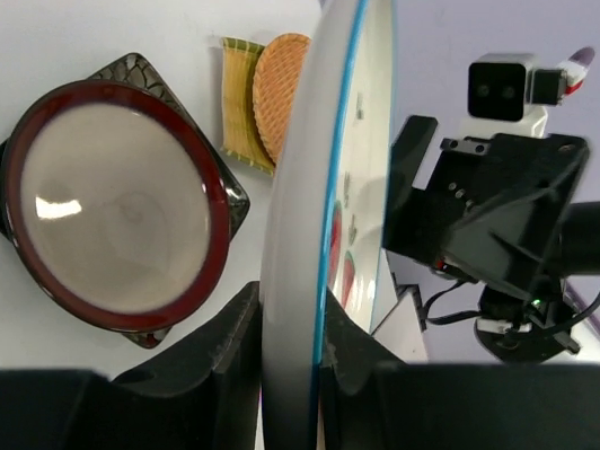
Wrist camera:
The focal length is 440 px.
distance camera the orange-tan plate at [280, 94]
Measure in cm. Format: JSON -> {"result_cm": 51.5}
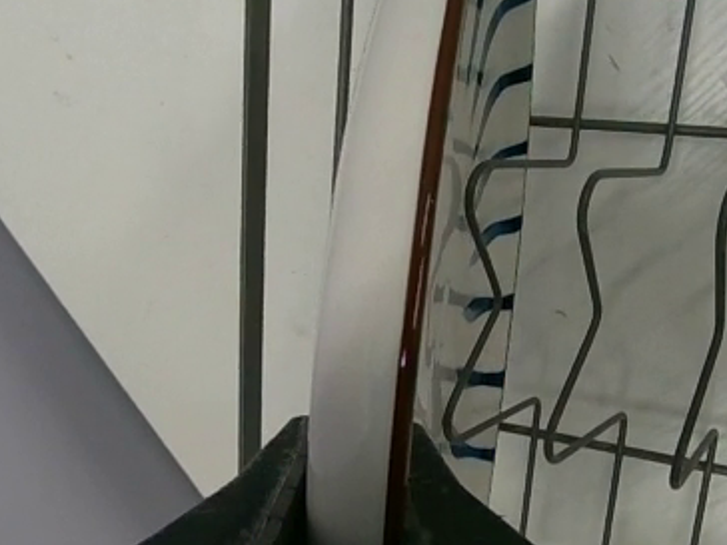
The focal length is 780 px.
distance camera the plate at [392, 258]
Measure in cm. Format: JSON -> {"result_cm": 9.5}
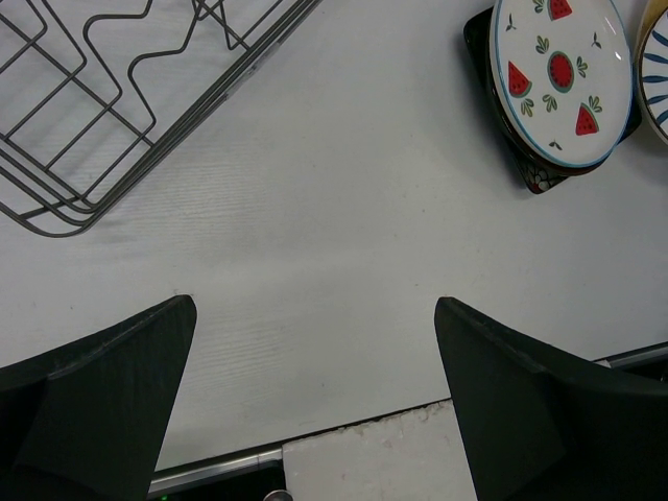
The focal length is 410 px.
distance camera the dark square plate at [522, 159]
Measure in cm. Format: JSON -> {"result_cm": 40.7}
